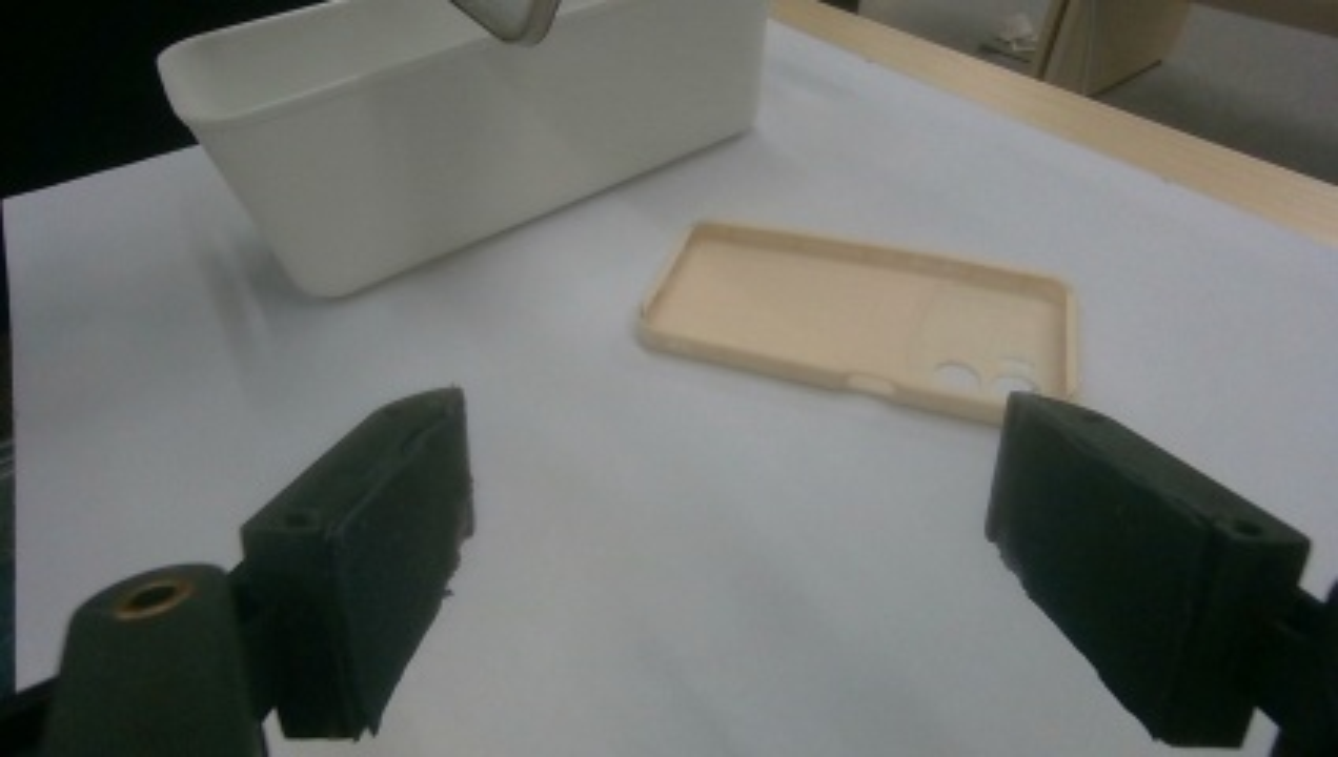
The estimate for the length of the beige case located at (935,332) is 17.0 centimetres.
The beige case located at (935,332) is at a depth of 27.8 centimetres.
